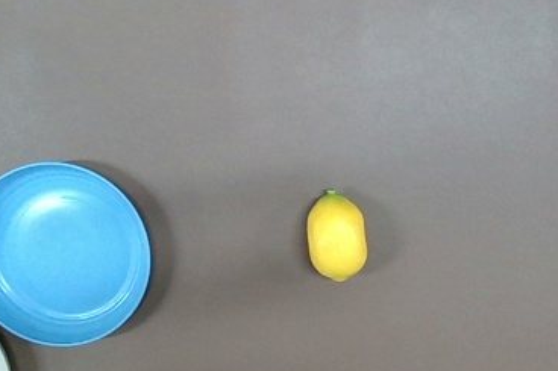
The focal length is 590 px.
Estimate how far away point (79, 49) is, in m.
0.619
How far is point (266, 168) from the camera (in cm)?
63.4
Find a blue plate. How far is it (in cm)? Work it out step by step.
Location: (56, 240)
Edges: (56, 162), (56, 344)
Size in the image = 344 - 162 = 182 px
Actual size ~ 19.7 cm
Depth = focal length * actual size / size in the image = 590 * 19.7 / 182 = 63.9 cm
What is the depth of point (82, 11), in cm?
61.4
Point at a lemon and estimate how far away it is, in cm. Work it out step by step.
Location: (335, 223)
Edges: (331, 189), (341, 281)
Size in the image = sqrt((341 - 331)**2 + (281 - 189)**2) = 93 px
Actual size ~ 9.4 cm
Depth = focal length * actual size / size in the image = 590 * 9.4 / 93 = 59.6 cm
